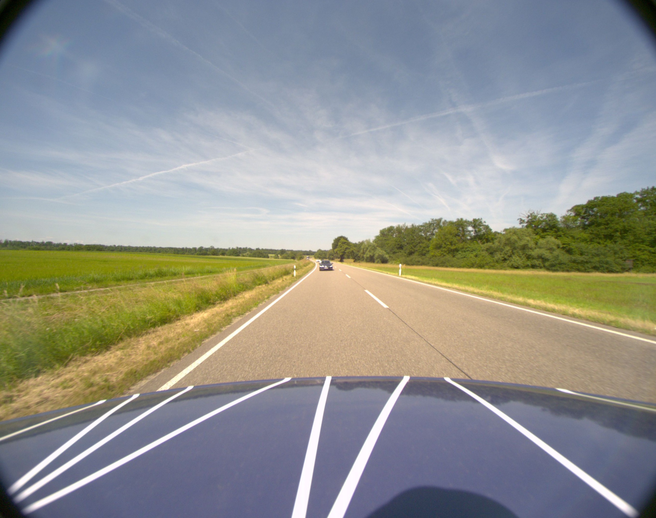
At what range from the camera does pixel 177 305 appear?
24.5 ft

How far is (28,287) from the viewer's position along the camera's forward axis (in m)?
9.90

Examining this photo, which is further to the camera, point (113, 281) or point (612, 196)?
point (612, 196)

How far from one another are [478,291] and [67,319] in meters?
15.0

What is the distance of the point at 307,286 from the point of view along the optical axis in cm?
1459

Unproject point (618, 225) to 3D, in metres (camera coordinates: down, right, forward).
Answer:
(-9.85, 79.78, 63.49)

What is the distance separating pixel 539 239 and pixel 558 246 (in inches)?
191

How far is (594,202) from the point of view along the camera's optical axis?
71.6 meters

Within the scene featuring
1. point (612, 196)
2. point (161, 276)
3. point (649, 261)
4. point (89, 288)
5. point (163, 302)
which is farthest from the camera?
point (612, 196)

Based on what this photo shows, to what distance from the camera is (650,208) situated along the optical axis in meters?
66.4

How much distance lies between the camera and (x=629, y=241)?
204 feet

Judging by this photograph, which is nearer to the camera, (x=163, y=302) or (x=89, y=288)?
(x=163, y=302)

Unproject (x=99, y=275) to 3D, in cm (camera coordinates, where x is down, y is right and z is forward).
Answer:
(81, -1304, 1309)

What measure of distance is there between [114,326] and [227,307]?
3694 mm

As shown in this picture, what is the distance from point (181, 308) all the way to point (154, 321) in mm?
1443

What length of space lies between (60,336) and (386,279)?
1679cm

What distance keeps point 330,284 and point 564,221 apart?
318ft

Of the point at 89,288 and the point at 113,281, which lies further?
the point at 113,281

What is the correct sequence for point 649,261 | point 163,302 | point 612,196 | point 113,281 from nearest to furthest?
point 163,302
point 113,281
point 649,261
point 612,196

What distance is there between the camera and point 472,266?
249ft

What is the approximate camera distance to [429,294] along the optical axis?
10.4 metres

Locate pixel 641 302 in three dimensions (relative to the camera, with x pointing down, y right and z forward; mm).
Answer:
(2281, 17472, 12901)

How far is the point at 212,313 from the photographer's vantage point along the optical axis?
7632 millimetres
